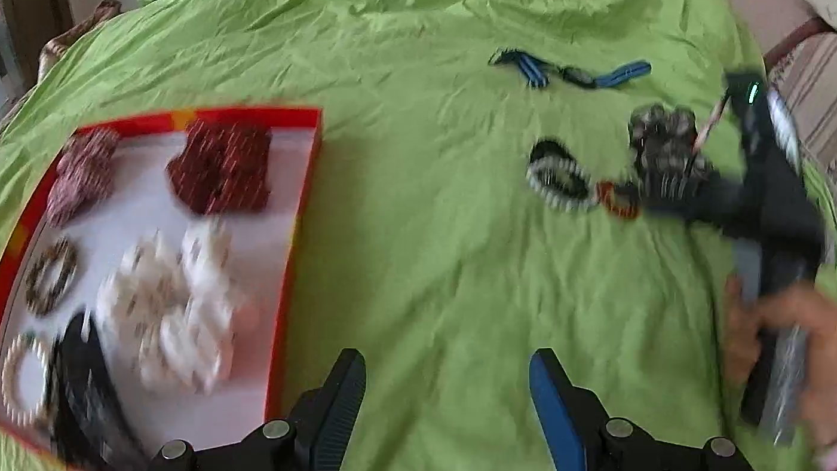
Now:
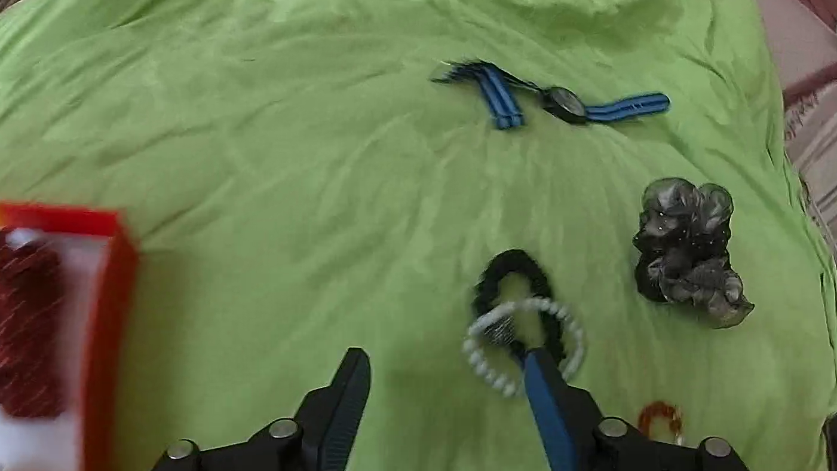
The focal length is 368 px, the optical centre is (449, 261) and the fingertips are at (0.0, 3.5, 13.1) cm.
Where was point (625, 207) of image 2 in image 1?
[624, 131]
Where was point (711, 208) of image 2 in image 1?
[680, 121]
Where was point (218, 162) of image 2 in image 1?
[368, 98]
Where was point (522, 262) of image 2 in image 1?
[556, 147]
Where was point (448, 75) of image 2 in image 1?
[497, 59]
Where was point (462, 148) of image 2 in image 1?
[513, 95]
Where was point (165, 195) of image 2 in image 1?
[335, 112]
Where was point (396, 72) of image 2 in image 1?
[464, 58]
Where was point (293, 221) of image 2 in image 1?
[427, 120]
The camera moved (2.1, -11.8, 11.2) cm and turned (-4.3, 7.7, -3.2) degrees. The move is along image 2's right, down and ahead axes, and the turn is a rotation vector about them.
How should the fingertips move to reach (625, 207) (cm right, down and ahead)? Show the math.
Match in image 1: (624, 131)
Lens distortion: too large to triangulate
Depth ≈ 24.8 cm
Right of the camera ≈ 13.0 cm
Down from the camera ≈ -4.0 cm
From the fingertips = (right, down, depth) - fingertips = (13.0, -4.0, 24.8) - (0.0, 3.5, 13.1) = (13.0, -7.5, 11.7) cm
If I closed now, would that point be between the fingertips? no
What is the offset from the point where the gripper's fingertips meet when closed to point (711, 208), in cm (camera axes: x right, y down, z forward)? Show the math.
Match in image 1: (680, 121)
Lens distortion: too large to triangulate
Depth ≈ 20.4 cm
Right of the camera ≈ 18.1 cm
Down from the camera ≈ -3.6 cm
From the fingertips = (right, down, depth) - fingertips = (18.1, -3.6, 20.4) - (0.0, 3.5, 13.1) = (18.1, -7.1, 7.3) cm
If I closed now, would that point be between the fingertips? no
